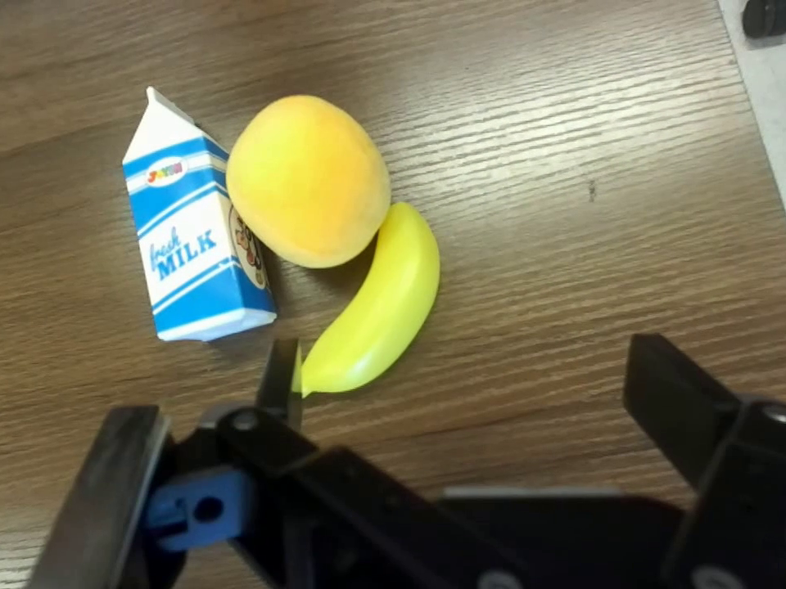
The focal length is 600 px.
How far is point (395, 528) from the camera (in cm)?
8.0
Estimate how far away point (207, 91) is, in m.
0.29
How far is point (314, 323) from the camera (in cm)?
27.4
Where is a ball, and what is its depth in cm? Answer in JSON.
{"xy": [309, 180], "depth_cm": 21.8}
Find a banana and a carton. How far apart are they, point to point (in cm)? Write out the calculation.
Banana: pixel (391, 303), depth ≈ 24.6 cm
Carton: pixel (195, 240), depth ≈ 24.0 cm
Gap in the image plane ≈ 8.3 cm
Depth gap = 24.6 - 24.0 = 0.6 cm
Straight-line distance = √(gap in the image plane² + depth gap²) = √(8.3² + 0.6²) = 8.3 cm
